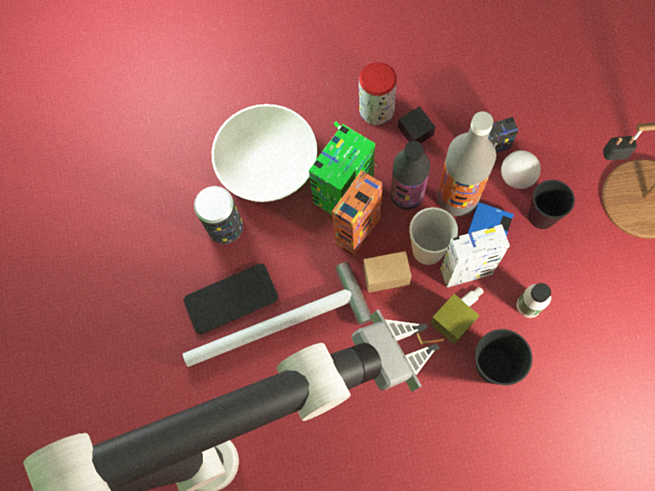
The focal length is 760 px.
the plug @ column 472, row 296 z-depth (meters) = 1.32
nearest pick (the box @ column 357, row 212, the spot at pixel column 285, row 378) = spot at pixel column 285, row 378
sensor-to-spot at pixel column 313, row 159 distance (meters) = 1.36
